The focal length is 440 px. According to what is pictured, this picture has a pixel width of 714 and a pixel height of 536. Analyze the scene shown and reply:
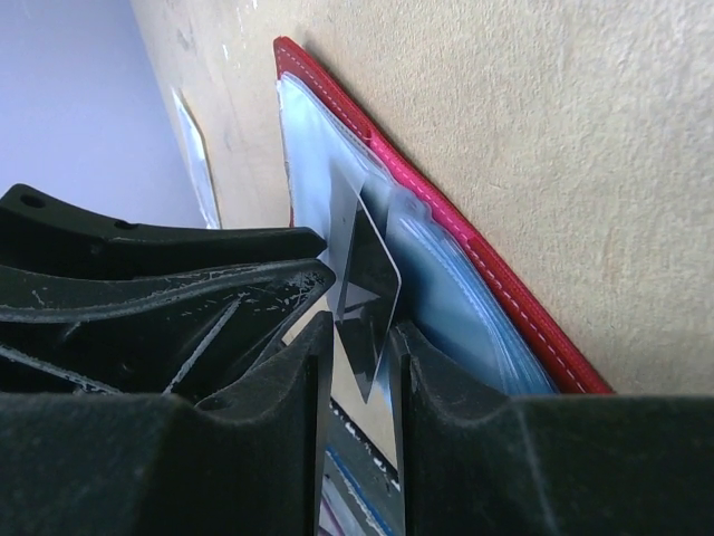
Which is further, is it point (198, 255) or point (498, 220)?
point (198, 255)

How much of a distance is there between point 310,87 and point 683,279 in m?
0.118

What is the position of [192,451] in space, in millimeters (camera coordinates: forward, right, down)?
(37, -14, 15)

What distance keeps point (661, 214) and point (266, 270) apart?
0.125 metres

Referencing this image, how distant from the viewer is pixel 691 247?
0.207 ft

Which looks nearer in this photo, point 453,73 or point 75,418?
point 75,418

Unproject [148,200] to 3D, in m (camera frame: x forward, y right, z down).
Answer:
(0.639, -0.316, -0.108)

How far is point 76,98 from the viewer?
0.571 meters

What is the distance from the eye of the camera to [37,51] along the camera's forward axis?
21.38 inches

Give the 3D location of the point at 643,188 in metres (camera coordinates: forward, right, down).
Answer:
(0.066, 0.043, -0.013)

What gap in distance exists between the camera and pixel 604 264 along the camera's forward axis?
0.077 meters

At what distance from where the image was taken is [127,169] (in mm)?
616

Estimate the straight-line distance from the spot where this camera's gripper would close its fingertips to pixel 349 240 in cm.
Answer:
2.8

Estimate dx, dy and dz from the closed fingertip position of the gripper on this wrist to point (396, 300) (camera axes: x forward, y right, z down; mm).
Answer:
(-19, 11, -8)

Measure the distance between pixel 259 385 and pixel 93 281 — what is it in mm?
95

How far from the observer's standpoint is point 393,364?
12.5 cm

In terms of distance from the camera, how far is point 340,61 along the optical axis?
5.26 inches

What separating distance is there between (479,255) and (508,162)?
2.3 centimetres

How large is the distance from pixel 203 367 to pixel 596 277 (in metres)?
0.144

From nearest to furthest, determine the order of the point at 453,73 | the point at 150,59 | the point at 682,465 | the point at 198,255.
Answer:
the point at 682,465
the point at 453,73
the point at 198,255
the point at 150,59

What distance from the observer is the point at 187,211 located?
0.666 metres

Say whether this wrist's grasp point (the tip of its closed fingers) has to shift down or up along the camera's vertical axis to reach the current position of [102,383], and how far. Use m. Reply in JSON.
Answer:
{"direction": "down", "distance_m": 0.022}

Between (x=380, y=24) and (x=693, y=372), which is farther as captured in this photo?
(x=380, y=24)

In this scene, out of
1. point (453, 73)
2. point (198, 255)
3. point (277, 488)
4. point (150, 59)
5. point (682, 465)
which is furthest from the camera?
point (150, 59)

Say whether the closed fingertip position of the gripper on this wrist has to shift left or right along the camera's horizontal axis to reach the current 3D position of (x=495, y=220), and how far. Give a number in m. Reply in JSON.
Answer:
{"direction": "right", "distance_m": 0.031}

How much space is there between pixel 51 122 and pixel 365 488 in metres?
0.600

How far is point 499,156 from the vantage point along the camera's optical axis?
9.0cm
